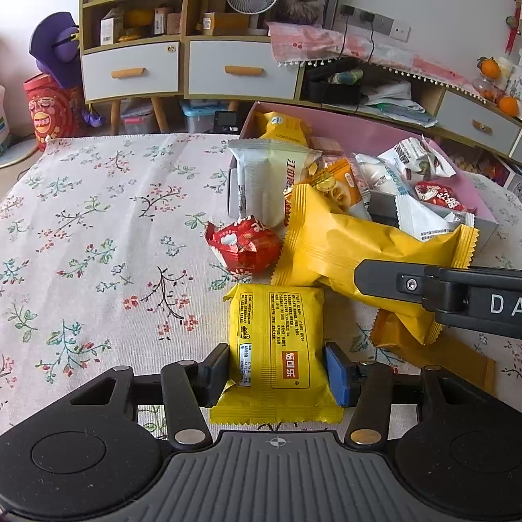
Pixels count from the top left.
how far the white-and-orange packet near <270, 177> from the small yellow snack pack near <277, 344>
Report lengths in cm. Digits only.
11.3

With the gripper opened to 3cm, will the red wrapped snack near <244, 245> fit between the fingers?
Nope.

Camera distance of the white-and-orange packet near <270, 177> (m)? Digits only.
0.193

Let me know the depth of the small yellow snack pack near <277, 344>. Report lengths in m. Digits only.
0.139

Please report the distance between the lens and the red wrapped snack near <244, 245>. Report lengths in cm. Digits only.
18.2

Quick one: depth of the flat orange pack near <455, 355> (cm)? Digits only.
17.7

